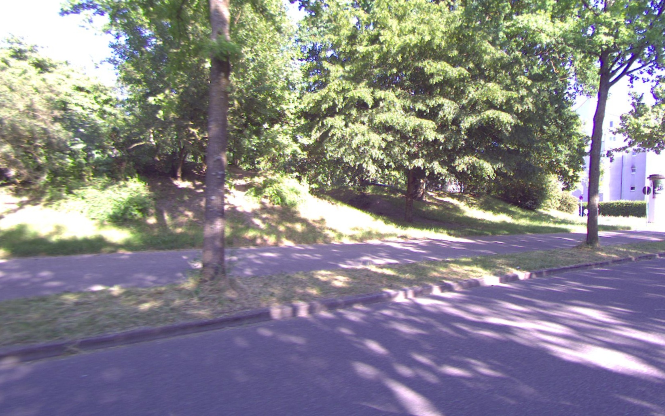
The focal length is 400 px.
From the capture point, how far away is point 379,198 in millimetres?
24097

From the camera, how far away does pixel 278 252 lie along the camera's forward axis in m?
10.0

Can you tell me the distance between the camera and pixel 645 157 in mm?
59578

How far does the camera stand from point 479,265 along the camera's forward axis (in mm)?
9072

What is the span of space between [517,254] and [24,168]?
13.1 m

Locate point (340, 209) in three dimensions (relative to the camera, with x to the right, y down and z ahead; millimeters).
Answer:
(330, 55, 15656)

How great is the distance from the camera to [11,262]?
7930 millimetres

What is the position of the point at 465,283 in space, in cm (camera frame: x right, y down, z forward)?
(259, 140, 767)

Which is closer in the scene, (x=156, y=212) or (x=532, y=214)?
(x=156, y=212)

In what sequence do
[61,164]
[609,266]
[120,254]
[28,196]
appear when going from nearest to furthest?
1. [120,254]
2. [609,266]
3. [28,196]
4. [61,164]

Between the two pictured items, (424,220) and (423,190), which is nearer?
(424,220)

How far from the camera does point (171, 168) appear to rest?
567 inches

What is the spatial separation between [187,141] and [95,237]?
3333 mm

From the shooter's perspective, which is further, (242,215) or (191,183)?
(191,183)

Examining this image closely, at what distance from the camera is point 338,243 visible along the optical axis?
1188 centimetres

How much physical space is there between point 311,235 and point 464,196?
18832 mm

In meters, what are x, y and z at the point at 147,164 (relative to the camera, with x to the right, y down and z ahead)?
(-6.71, -1.50, 14.67)

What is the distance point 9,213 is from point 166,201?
376cm

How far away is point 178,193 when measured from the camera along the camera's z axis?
42.8 ft

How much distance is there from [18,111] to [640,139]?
30.8m

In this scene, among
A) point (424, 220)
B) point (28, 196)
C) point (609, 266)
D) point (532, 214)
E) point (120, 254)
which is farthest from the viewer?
point (532, 214)

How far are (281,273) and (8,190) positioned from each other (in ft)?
30.6

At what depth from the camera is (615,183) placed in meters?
64.8
